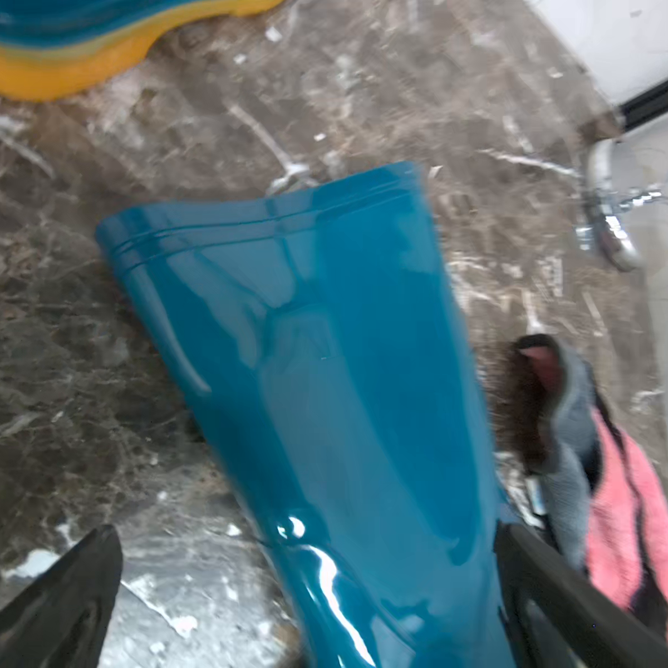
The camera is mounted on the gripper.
[request] What's the straight-line gap from fingertip to the glossy teal rubber boot located at (295, 307) in millimetres? Just the number.
[reply] 91
[request] Vertically, in the gripper's view, how far is the pink cloth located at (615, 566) from the jaws' center line in millimetres? Just the number. Use signs: + is up.
[reply] -169
[request] remaining end effector advance to the pink cloth in millimetres? Just the number.
[reply] 102
[request] The pink cloth — left of the gripper or not? Yes or no?
[reply] no
